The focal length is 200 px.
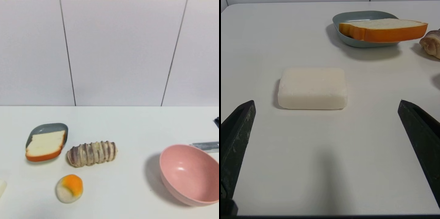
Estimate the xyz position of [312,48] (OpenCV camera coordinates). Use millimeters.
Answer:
(-34, -113, 360)

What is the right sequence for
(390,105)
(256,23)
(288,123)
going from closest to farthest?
1. (288,123)
2. (390,105)
3. (256,23)

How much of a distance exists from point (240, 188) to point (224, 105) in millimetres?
122

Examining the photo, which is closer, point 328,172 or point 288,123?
point 328,172

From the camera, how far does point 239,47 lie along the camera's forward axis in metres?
0.353

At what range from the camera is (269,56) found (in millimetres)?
333

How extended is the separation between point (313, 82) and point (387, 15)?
11.41 inches

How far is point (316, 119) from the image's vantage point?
0.772ft

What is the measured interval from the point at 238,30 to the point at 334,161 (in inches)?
14.44

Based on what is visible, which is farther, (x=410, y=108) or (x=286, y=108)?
(x=286, y=108)

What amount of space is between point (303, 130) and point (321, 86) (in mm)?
58

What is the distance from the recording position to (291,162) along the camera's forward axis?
0.193 meters

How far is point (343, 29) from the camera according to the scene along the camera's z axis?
1.203 ft

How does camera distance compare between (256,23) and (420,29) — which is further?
(256,23)

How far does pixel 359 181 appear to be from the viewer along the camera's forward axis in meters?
0.184

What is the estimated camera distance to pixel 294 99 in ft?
0.763

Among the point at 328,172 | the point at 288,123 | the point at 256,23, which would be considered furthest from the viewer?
the point at 256,23

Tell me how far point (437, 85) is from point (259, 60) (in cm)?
27.8

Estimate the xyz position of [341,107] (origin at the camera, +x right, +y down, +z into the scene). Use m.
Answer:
(0.012, -0.002, 0.244)

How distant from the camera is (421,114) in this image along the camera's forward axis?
11.0cm

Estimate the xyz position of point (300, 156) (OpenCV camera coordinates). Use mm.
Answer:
(-31, 48, 199)

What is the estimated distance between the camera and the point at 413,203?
173 mm

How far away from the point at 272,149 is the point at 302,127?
0.140 feet
